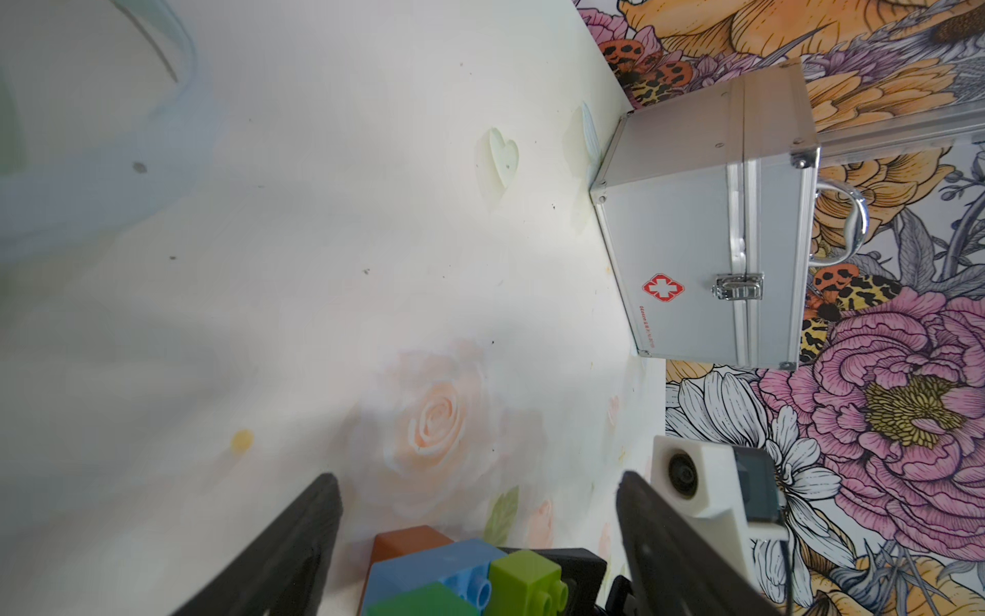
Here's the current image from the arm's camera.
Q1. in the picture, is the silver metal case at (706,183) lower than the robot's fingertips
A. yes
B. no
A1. B.

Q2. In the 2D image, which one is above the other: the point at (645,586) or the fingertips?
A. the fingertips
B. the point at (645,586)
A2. A.

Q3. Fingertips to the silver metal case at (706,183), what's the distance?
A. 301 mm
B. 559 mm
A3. A.

